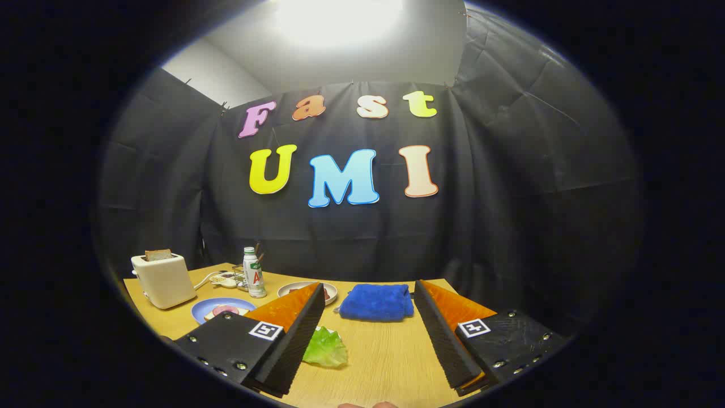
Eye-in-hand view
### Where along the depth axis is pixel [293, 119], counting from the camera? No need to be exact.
95 cm

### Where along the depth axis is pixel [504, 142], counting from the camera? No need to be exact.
62 cm

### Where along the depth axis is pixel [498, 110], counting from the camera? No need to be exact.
61 cm

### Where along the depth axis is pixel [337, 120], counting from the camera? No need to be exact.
92 cm

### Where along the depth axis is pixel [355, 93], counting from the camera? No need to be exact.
94 cm

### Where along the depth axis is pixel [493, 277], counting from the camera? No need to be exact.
65 cm

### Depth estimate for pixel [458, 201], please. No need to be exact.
82 cm

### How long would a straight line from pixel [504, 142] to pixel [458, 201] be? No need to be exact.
41 cm

